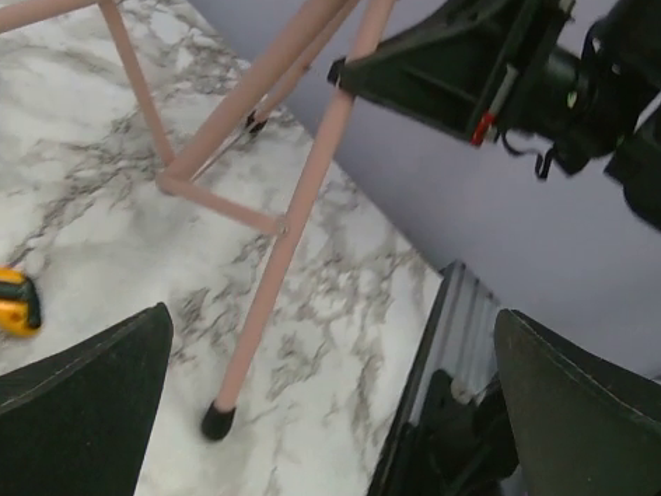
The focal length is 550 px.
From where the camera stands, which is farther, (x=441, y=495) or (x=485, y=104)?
(x=441, y=495)

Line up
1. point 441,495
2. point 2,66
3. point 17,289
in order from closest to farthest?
1. point 17,289
2. point 2,66
3. point 441,495

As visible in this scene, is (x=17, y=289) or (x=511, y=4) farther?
(x=17, y=289)

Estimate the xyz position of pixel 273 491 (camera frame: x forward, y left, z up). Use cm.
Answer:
(39.1, 4.0, -17.3)

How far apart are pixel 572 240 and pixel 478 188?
13.7cm

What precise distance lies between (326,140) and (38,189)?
0.718 feet

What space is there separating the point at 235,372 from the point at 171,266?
11.8 centimetres

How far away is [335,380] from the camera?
0.490m

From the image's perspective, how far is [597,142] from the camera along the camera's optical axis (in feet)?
1.127

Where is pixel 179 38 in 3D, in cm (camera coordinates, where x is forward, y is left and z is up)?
(60.2, 16.3, 22.7)

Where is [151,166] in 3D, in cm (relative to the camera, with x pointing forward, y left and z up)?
(47.7, 15.2, 7.0)

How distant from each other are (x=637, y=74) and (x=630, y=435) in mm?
309

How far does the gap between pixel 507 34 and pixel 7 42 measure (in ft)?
1.258

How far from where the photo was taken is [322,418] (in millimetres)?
457

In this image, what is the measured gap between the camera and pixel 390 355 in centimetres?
56.0

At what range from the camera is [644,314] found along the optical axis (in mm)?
700

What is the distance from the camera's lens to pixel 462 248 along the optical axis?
2.447 feet

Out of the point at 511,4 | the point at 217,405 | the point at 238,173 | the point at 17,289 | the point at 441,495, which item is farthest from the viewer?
the point at 238,173

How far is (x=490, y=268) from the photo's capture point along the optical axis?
74.7 centimetres

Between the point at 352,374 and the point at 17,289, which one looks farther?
the point at 352,374

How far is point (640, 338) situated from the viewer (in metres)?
0.720

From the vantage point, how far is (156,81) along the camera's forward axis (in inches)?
21.22

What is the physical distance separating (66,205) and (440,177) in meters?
0.454
